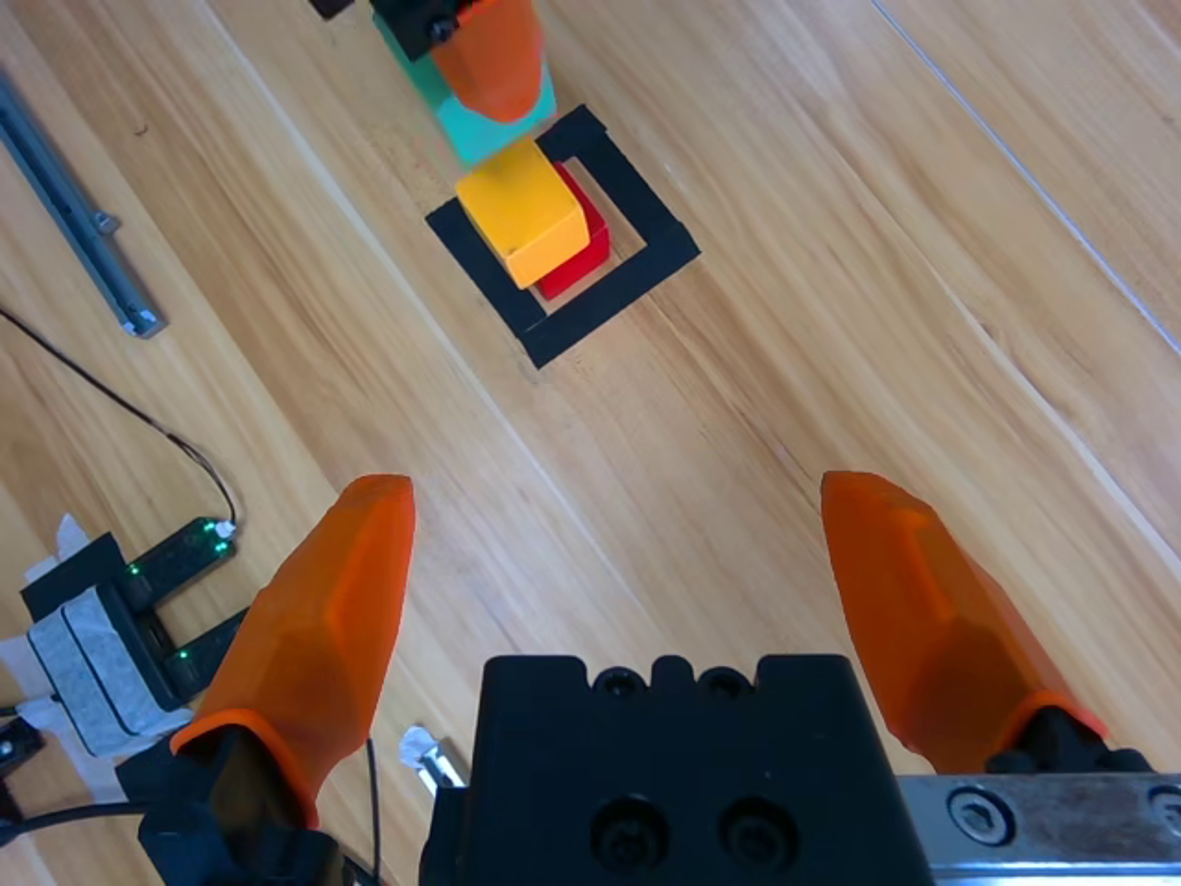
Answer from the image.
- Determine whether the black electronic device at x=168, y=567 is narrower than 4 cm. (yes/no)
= Yes.
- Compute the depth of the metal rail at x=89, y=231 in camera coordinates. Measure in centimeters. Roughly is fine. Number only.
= 37
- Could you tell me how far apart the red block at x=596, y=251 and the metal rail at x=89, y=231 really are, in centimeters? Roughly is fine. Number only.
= 26
